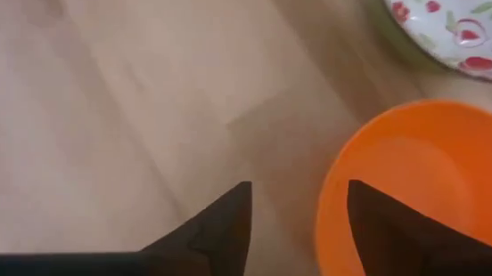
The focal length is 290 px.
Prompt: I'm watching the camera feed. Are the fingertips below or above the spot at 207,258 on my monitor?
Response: above

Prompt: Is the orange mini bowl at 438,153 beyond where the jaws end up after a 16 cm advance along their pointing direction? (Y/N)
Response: N

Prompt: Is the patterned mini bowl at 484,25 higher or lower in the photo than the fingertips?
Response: higher

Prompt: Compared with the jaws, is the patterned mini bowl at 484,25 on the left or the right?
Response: right

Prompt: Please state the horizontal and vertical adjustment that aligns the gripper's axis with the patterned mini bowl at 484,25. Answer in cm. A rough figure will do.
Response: 12 cm to the right, 6 cm up

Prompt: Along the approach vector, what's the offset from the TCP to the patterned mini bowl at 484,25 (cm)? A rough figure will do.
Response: 10 cm

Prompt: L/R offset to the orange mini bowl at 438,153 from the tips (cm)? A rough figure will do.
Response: 9 cm to the right

